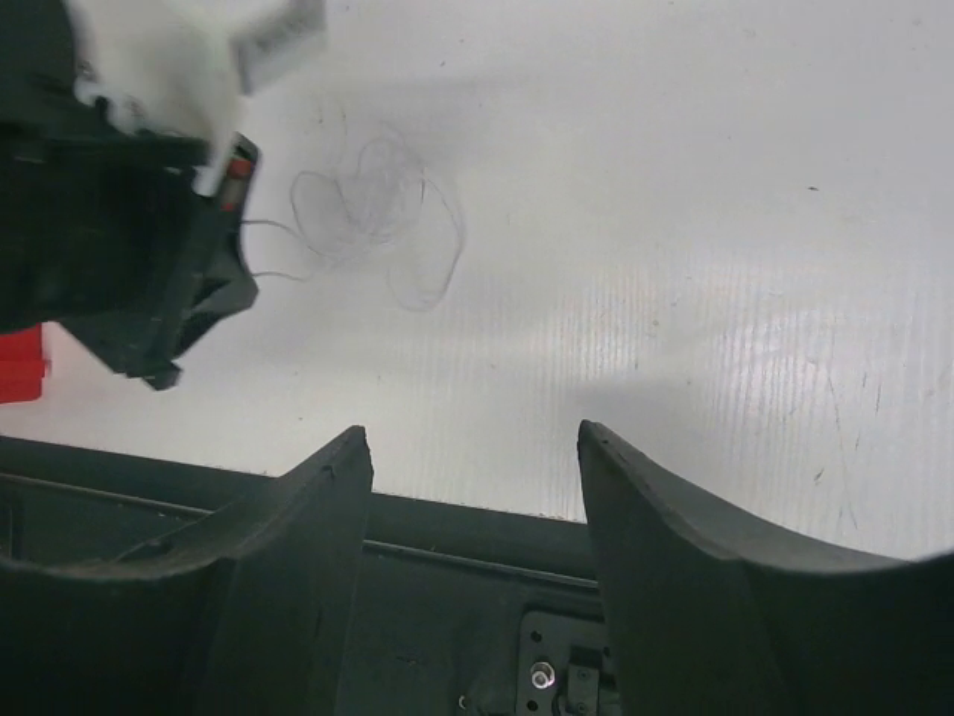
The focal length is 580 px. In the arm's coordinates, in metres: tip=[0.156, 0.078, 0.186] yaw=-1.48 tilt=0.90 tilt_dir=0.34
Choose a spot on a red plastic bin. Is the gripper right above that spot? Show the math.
Red plastic bin: pixel (21, 349)
Going straight down, the gripper lands at: (576, 392)
Offset right in the picture ≈ -0.410 m
Offset up in the picture ≈ 0.027 m
Picture right, in the arm's axes = (cos(yaw), sin(yaw)) = (cos(-1.48), sin(-1.48)) = (0.091, -0.996)
Picture up, in the arm's axes = (-sin(yaw), cos(yaw)) = (0.996, 0.091)
Move = offset right · picture right + offset up · picture up = -0.410 · (0.091, -0.996) + 0.027 · (0.996, 0.091) = (-0.010, 0.411) m
Target = tip + move = (0.156, 0.078) + (-0.010, 0.411) = (0.146, 0.489) m
Length of the move = √((-0.010)² + 0.411²) = 0.411 m
Lined up (within 0.02 m)? 0.411 ≥ 0.02, so no
